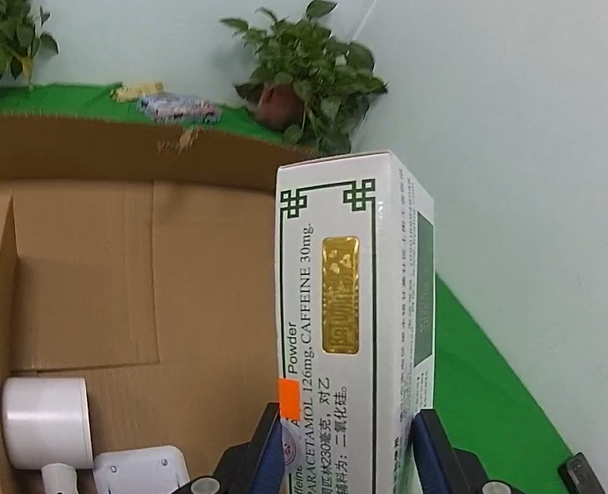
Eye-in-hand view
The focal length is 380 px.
Question: is there a white hair dryer here
Answer: Yes

Question: Find an open cardboard box. Give the pixel, then the depth in inches. Answer 'not visible' if you can't see it.
Answer: (100, 269), 11.6 in

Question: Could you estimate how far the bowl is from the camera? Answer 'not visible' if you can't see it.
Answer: not visible

Question: What is the distance between the camera and the tall white medicine box? Answer 'not visible' if you can't see it.
Answer: About 3.9 in

